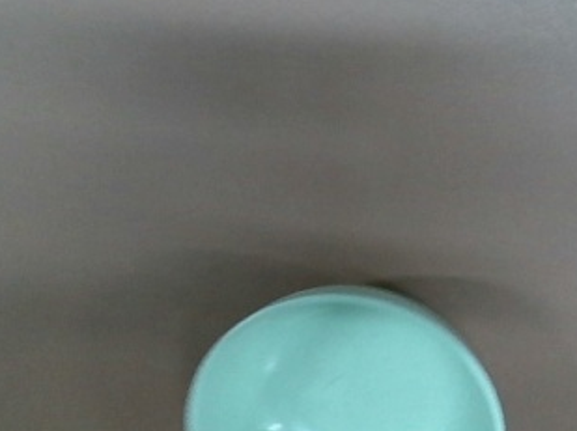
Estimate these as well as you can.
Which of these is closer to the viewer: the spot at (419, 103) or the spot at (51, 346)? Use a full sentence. Between the spot at (419, 103) and the spot at (51, 346), the one closer to the camera is the spot at (419, 103).
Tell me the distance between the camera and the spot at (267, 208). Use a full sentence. As far as I can tell, the spot at (267, 208) is 13.2 inches from the camera.
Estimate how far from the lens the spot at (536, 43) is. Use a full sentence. The range from the camera to the spot at (536, 43) is 11.4 inches.
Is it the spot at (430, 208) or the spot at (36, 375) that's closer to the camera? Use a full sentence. Of the spot at (36, 375) and the spot at (430, 208), the one nearer the lens is the spot at (430, 208).
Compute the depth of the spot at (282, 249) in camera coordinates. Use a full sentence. The distance from the camera to the spot at (282, 249) comes out to 13.4 inches.
